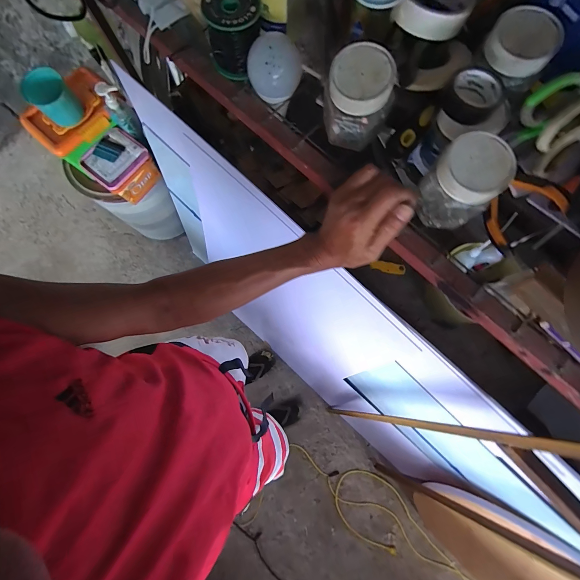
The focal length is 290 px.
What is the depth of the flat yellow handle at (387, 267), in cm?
68.6
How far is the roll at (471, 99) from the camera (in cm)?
29.9
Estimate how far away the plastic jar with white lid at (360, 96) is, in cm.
32.5
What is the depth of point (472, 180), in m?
0.276
